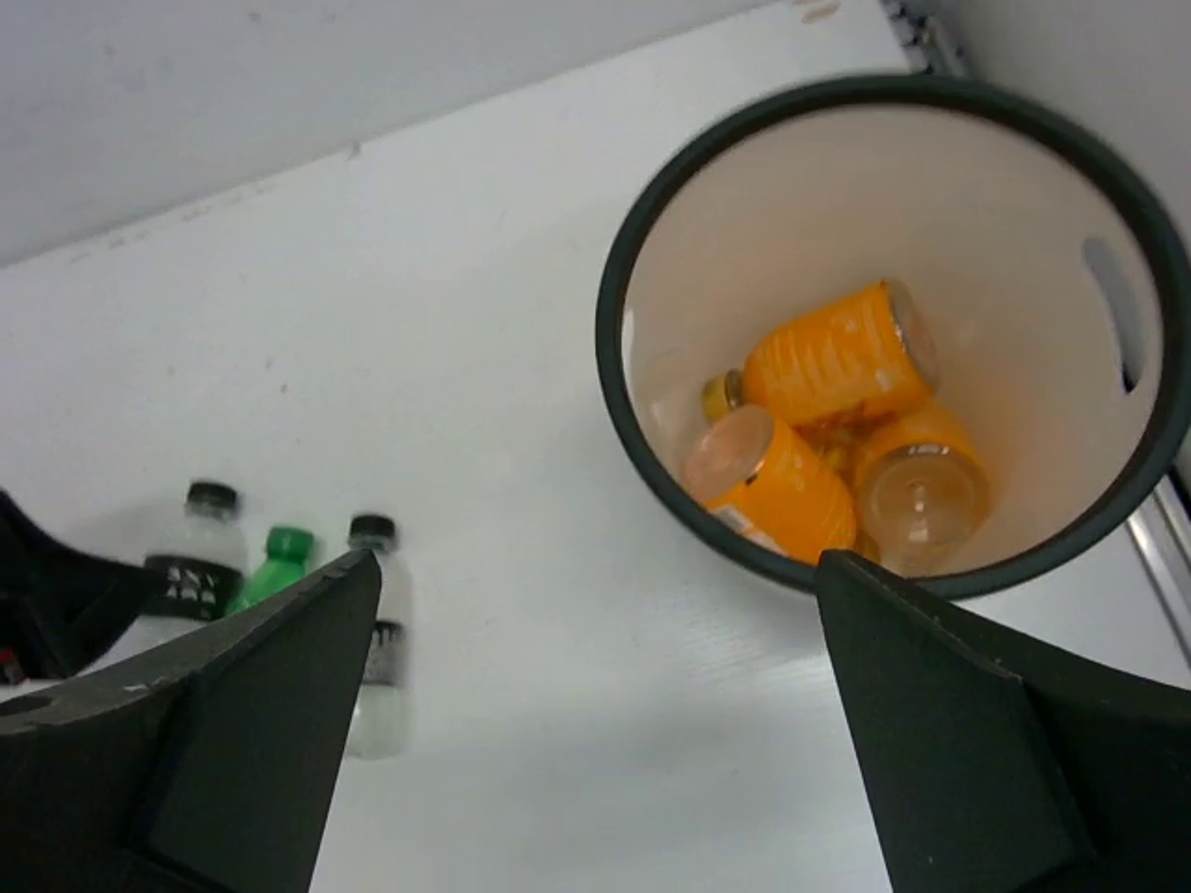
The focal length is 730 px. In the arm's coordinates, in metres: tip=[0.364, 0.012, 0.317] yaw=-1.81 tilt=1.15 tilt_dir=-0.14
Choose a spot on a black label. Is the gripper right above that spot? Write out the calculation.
Black label: pixel (200, 590)
Going straight down, the gripper lands at: (709, 639)
Offset right in the image: about -0.333 m
Offset up in the image: about 0.035 m
Image right, in the arm's axes = (cos(yaw), sin(yaw)) = (cos(-1.81), sin(-1.81)) = (-0.237, -0.972)
Image up, in the arm's axes = (-sin(yaw), cos(yaw)) = (0.972, -0.237)
Move = offset right * image right + offset up * image up = -0.333 * (-0.237, -0.972) + 0.035 * (0.972, -0.237) = (0.113, 0.315) m
Target = tip + move = (0.364, 0.012) + (0.113, 0.315) = (0.477, 0.327) m
Length of the move = sqrt(0.113^2 + 0.315^2) = 0.335 m
Lined up (within 0.02 m)? 0.335 >= 0.02, so no
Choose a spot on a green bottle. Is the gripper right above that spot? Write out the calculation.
Green bottle: pixel (291, 544)
Going straight down, the gripper lands at: (709, 639)
Offset right in the image: about -0.275 m
Offset up in the image: about 0.066 m
Image right, in the arm's axes = (cos(yaw), sin(yaw)) = (cos(-1.81), sin(-1.81)) = (-0.237, -0.972)
Image up, in the arm's axes = (-sin(yaw), cos(yaw)) = (0.972, -0.237)
Move = offset right * image right + offset up * image up = -0.275 * (-0.237, -0.972) + 0.066 * (0.972, -0.237) = (0.129, 0.252) m
Target = tip + move = (0.364, 0.012) + (0.129, 0.252) = (0.493, 0.264) m
Length of the move = sqrt(0.129^2 + 0.252^2) = 0.283 m
Lined up (within 0.02 m)? 0.283 >= 0.02, so no
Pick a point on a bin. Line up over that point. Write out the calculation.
Bin: pixel (1039, 259)
Going straight down, the gripper lands at: (709, 639)
Offset right in the image: about 0.150 m
Offset up in the image: about 0.133 m
Image right, in the arm's axes = (cos(yaw), sin(yaw)) = (cos(-1.81), sin(-1.81)) = (-0.237, -0.972)
Image up, in the arm's axes = (-sin(yaw), cos(yaw)) = (0.972, -0.237)
Move = offset right * image right + offset up * image up = 0.150 * (-0.237, -0.972) + 0.133 * (0.972, -0.237) = (0.094, -0.177) m
Target = tip + move = (0.364, 0.012) + (0.094, -0.177) = (0.458, -0.165) m
Length of the move = sqrt(0.094^2 + (-0.177)^2) = 0.200 m
Lined up before moving (within 0.02 m)? 0.200 >= 0.02, so no
